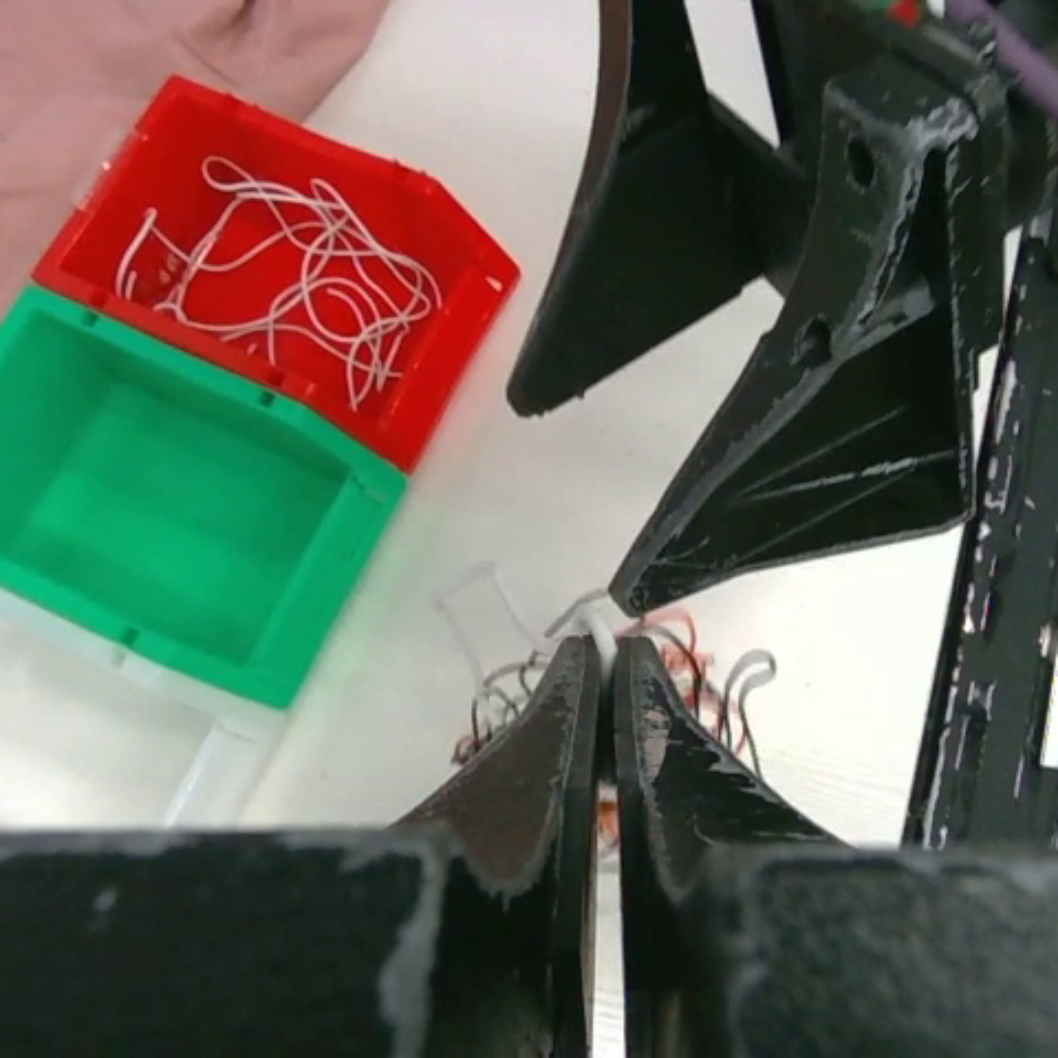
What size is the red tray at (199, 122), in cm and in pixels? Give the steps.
Real size ~ 18.3 cm
Opposite edges: (108, 166), (473, 353)
Size in pixels = sqrt((473 - 108)**2 + (353 - 166)**2) = 410 px
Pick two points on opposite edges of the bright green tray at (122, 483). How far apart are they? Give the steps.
Real size ~ 12.0 cm
Opposite edges: (77, 624), (207, 364)
Size in pixels = sqrt((207 - 77)**2 + (624 - 364)**2) = 291 px
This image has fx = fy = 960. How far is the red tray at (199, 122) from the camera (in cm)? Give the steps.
Distance = focal length * real size / size in pixels = 960 * 18.3 / 410 = 42.8 cm
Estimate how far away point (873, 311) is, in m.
0.16
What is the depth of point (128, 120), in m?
0.47
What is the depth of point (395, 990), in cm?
3.0
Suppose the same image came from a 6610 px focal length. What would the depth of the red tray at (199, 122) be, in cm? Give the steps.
Distance = focal length * real size / size in pixels = 6610 * 18.3 / 410 = 295.0 cm
